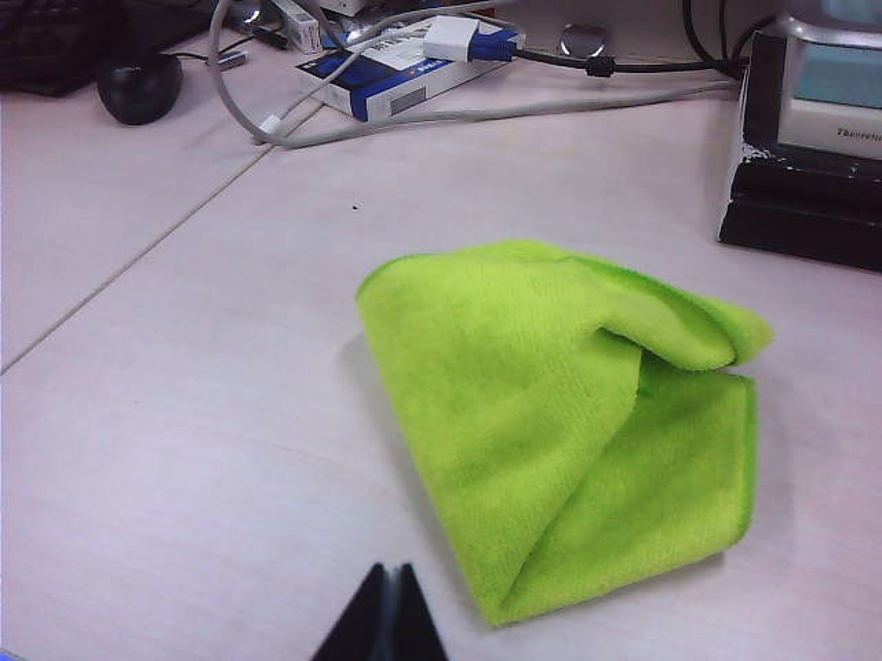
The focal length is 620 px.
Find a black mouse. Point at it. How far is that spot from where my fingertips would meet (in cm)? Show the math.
Where the fingertips would meet: pixel (390, 572), depth ≈ 9.6 cm
Black mouse: pixel (139, 88), depth ≈ 50.5 cm
Ahead = object depth - fingertip depth = 50.5 - 9.6 = 40.9 cm
Right of the fingertips ≈ -23.9 cm
Down from the fingertips ≈ -22.9 cm
Distance = √(ahead² + right² + down²) = √(40.9² + (-23.9)² + (-22.9)²) = 52.6 cm
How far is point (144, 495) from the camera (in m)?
0.26
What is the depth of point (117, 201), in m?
0.43
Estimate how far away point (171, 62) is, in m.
0.54
